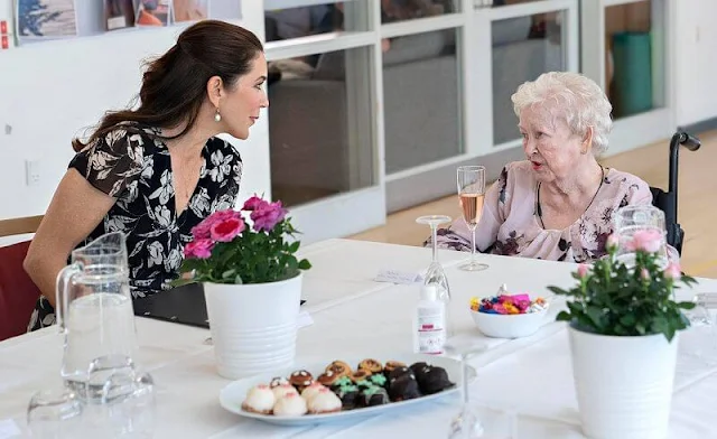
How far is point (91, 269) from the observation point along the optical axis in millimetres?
2070

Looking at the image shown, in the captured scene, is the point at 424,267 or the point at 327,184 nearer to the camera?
the point at 424,267

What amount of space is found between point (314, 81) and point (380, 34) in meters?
0.46

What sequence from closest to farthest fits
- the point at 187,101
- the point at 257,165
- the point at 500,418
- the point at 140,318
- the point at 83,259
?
the point at 500,418 → the point at 83,259 → the point at 140,318 → the point at 187,101 → the point at 257,165

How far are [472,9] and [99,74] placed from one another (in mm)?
2860

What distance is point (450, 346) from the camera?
2.35 m

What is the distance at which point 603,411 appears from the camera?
1858 mm

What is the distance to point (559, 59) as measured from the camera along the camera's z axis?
27.3 ft

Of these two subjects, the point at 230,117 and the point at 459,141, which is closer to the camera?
the point at 230,117

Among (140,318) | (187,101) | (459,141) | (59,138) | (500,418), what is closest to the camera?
(500,418)

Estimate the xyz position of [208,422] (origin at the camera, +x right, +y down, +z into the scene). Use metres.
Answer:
(-0.23, 0.31, 2.02)

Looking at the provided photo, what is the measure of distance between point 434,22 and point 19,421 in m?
5.33

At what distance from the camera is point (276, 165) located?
6.34m

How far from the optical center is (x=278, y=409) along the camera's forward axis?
198 cm

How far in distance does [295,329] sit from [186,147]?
1.10 meters

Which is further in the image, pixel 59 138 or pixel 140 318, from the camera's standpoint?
pixel 59 138

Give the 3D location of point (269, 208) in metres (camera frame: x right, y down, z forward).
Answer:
(-0.15, -0.02, 2.19)

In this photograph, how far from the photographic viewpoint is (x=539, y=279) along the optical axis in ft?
9.34

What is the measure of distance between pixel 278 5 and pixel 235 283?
4.03 meters

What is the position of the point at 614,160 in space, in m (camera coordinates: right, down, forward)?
(1.59, -0.37, 8.31)

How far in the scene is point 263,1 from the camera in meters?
5.99

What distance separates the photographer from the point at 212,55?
126 inches

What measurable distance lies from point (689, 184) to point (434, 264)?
5.12m
